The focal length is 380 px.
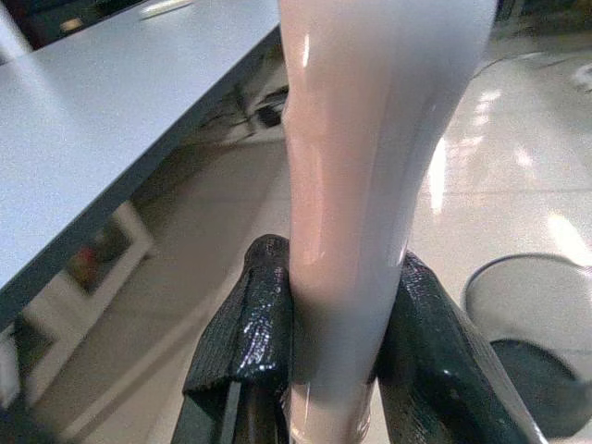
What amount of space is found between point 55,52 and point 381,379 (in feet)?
3.030

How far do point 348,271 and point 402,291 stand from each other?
13 millimetres

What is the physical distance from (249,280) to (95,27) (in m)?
1.052

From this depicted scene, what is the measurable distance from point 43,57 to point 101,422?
0.764m

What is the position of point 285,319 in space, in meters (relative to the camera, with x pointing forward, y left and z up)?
(0.061, 0.002, -0.016)

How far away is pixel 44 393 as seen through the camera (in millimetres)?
878

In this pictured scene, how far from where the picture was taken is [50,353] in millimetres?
842

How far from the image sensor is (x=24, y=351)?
81.5 centimetres

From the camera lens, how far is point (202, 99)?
0.358m

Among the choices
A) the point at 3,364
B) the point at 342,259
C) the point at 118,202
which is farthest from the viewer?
the point at 3,364

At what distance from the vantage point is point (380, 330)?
0.069 m

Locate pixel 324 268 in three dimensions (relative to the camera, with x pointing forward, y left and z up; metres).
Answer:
(0.062, -0.004, -0.007)

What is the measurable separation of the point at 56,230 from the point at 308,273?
0.738ft

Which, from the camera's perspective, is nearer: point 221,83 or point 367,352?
point 367,352

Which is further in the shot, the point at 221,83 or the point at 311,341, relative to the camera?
the point at 221,83

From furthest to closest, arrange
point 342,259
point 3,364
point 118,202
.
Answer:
point 3,364 > point 118,202 > point 342,259

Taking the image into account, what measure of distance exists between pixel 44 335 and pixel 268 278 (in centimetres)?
97.3

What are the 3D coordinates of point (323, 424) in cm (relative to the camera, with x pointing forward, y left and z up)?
(8.7, -0.6, -4.7)

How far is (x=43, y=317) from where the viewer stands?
0.816m

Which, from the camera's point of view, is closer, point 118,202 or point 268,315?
point 268,315

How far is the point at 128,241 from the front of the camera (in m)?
1.035

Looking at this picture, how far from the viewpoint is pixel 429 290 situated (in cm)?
6.5

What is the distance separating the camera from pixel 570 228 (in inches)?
34.98
